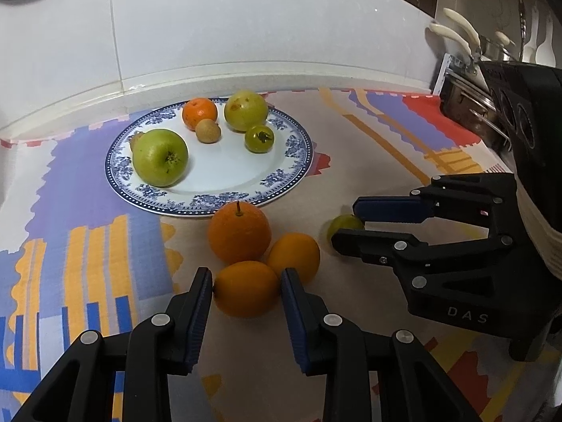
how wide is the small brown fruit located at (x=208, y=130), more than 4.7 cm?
No.

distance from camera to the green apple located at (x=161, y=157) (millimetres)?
About 183 mm.

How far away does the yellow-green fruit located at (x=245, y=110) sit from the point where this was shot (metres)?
Somewhere near 0.25 m.

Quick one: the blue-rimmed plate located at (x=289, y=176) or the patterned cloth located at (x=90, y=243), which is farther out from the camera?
I think the blue-rimmed plate.

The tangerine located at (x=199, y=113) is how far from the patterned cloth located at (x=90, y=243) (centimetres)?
That's roughly 18 cm.

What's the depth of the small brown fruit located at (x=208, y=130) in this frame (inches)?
Close to 10 in.

